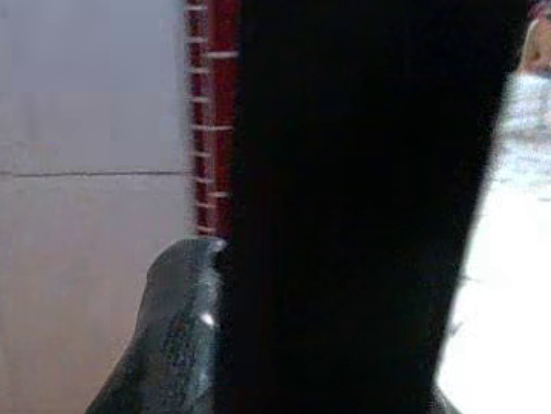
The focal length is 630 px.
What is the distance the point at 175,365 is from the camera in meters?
0.068

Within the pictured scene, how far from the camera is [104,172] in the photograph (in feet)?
1.479

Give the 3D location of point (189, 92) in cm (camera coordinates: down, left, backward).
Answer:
(-7.7, 5.9, -42.5)

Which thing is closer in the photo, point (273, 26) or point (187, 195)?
point (273, 26)

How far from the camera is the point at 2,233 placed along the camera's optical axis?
472 millimetres

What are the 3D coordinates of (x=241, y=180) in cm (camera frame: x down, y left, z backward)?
(-0.2, 0.3, -5.3)

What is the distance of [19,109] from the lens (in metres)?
0.430

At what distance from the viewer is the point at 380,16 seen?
52mm

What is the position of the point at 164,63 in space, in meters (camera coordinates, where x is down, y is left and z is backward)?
(-0.094, 0.074, -0.417)

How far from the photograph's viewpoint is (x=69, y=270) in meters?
0.486

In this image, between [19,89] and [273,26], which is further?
[19,89]

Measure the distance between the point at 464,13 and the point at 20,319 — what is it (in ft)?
1.711

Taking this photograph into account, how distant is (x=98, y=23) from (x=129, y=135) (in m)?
0.077

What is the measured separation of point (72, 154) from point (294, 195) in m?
0.421

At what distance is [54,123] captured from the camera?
43.4 centimetres

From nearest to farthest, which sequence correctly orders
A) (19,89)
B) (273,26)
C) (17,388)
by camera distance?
(273,26) < (19,89) < (17,388)

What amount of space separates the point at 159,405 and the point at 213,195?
39.6 centimetres

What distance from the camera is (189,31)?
0.407 m

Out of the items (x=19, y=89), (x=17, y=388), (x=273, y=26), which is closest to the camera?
(x=273, y=26)

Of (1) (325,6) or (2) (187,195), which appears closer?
(1) (325,6)

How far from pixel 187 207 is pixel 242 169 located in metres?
0.414

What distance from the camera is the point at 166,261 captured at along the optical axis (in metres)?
0.092
